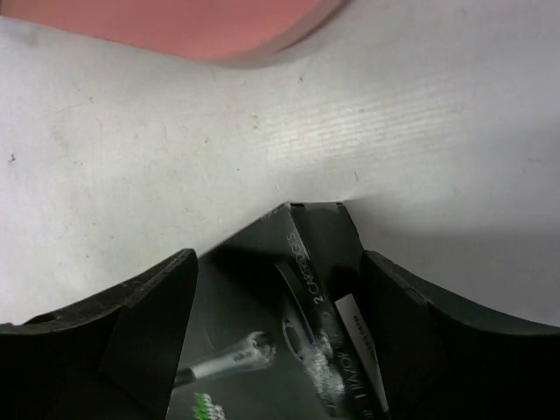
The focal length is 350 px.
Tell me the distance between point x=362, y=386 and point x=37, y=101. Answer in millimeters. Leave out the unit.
333
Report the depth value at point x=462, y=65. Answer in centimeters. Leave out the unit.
14.2
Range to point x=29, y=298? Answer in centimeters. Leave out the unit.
36.0
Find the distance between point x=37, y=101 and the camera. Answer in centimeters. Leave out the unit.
29.4
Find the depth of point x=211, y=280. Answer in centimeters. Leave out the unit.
16.0
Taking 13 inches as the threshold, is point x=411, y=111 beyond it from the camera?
nope
